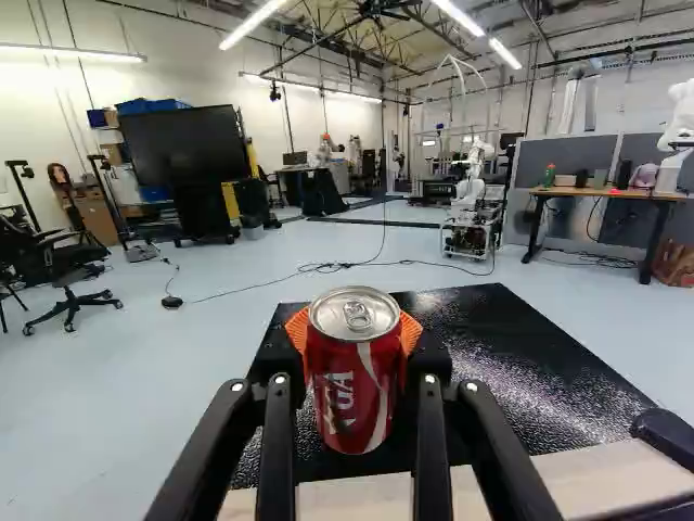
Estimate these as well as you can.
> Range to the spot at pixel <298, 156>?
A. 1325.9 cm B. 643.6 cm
B
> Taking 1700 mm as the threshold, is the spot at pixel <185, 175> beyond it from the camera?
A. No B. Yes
B
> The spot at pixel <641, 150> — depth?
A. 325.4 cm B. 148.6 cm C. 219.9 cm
C
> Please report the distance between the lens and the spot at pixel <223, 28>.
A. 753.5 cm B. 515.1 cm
B
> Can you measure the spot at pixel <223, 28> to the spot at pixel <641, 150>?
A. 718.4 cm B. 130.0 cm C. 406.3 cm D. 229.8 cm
A
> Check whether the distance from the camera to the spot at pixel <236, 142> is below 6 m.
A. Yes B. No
A
